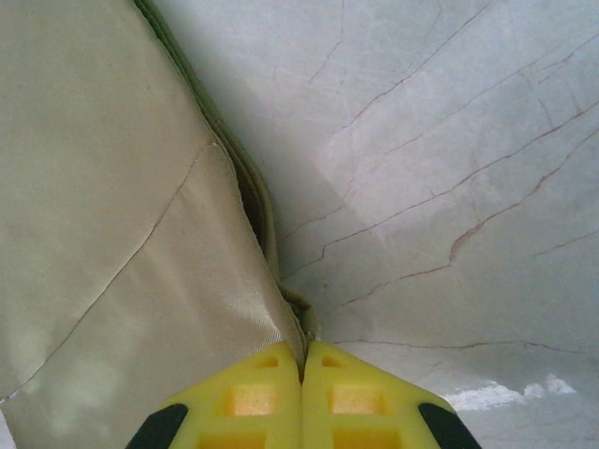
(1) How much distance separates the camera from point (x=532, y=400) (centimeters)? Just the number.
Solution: 8.3
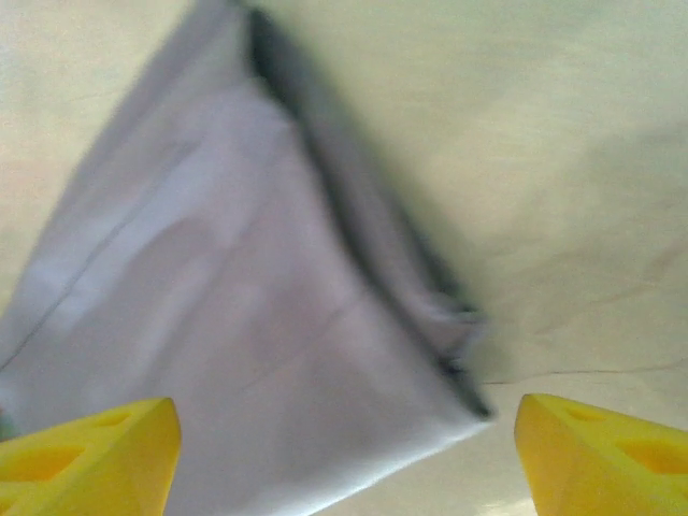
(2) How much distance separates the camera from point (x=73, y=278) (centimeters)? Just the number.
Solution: 27.8
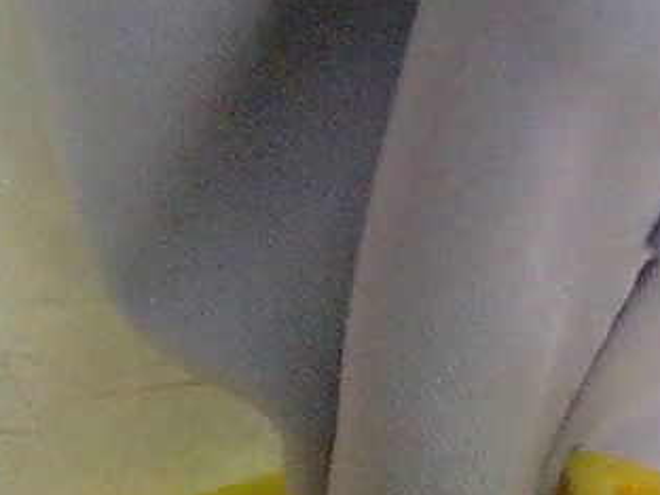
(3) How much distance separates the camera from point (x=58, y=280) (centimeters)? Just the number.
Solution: 7.1
